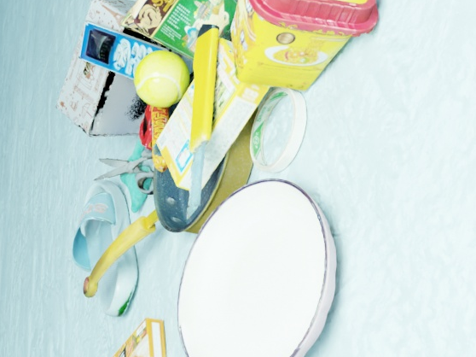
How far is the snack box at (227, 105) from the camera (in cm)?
81.3
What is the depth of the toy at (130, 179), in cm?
111.6
